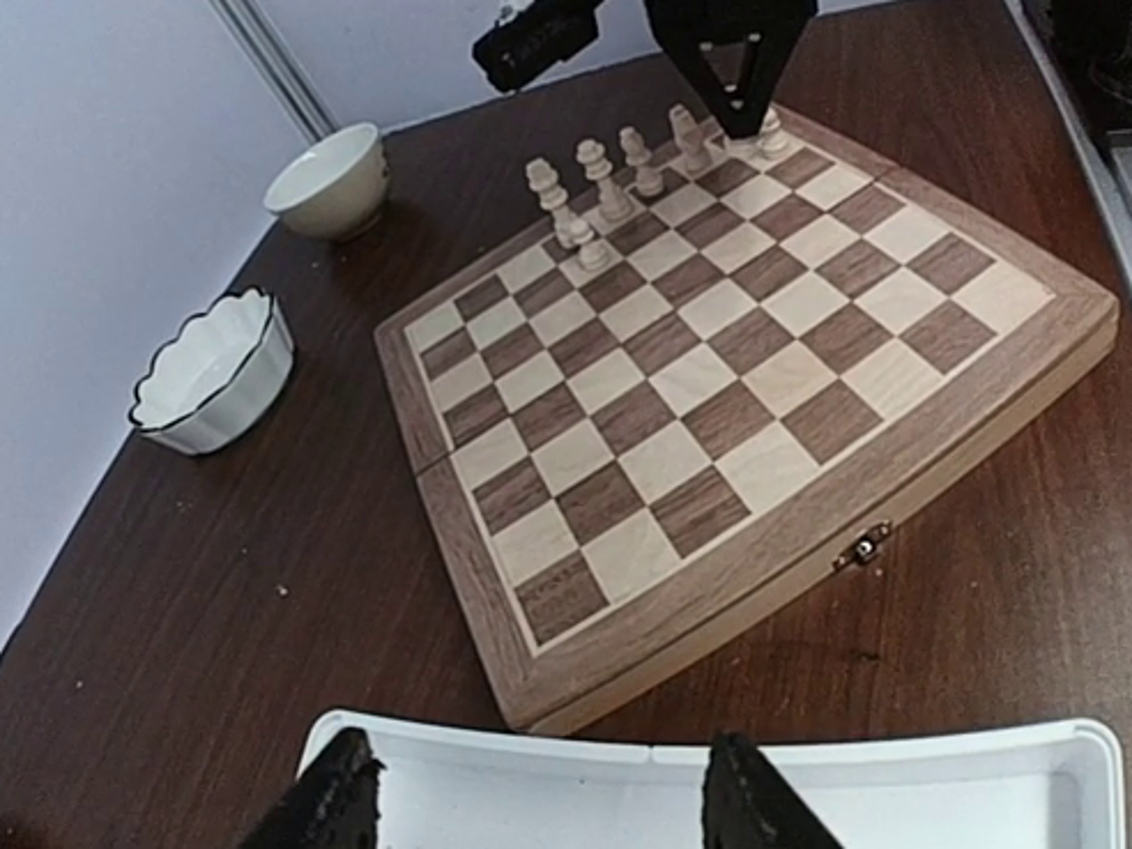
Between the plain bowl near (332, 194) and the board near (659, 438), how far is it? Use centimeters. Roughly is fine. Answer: approximately 39 cm
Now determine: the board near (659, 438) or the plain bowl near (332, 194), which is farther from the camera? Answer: the plain bowl
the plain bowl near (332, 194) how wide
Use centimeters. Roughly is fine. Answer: approximately 10 cm
